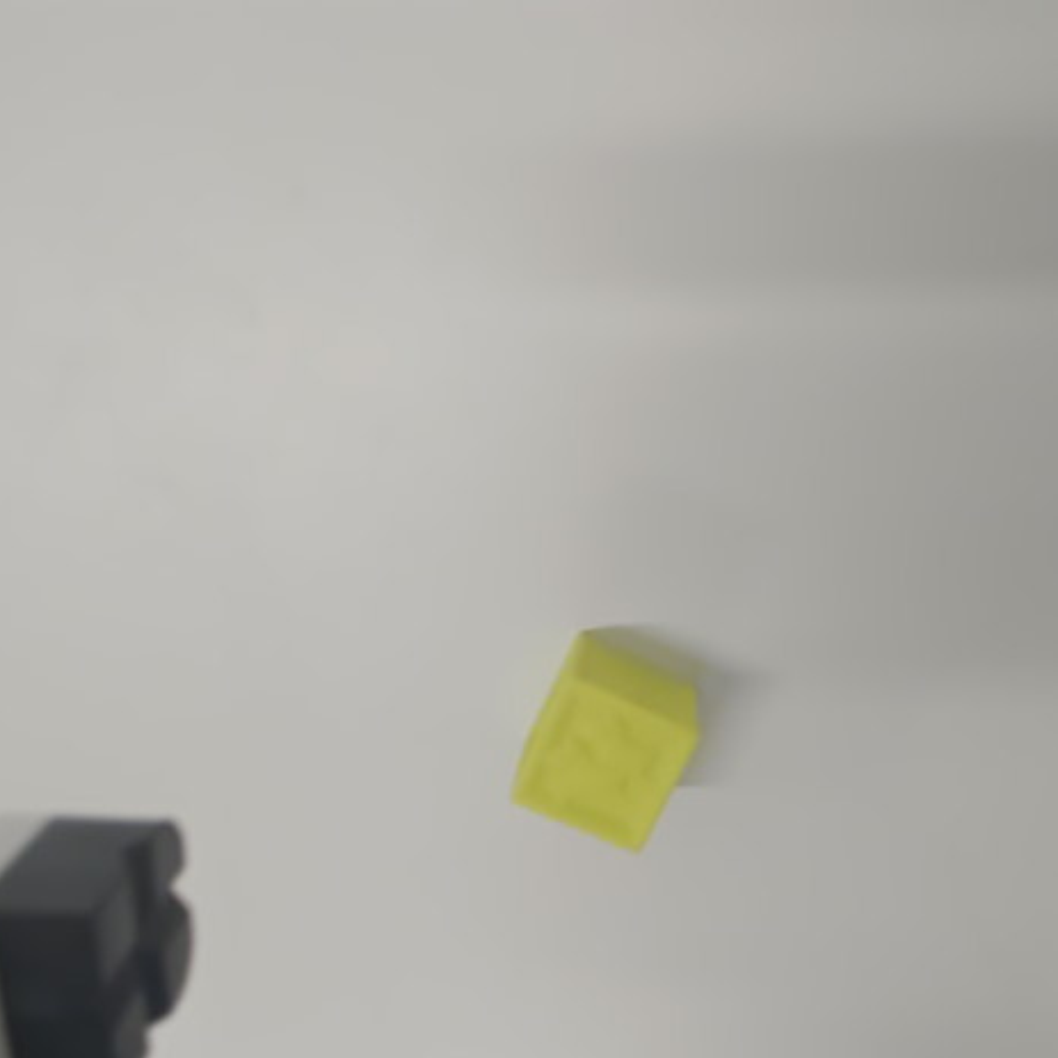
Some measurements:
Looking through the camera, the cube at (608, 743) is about 42.7 centimeters away.
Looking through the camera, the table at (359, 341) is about 44.1 centimeters away.
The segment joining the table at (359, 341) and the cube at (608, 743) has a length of 17.9 centimeters.
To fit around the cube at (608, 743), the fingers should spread 5.6 centimeters.
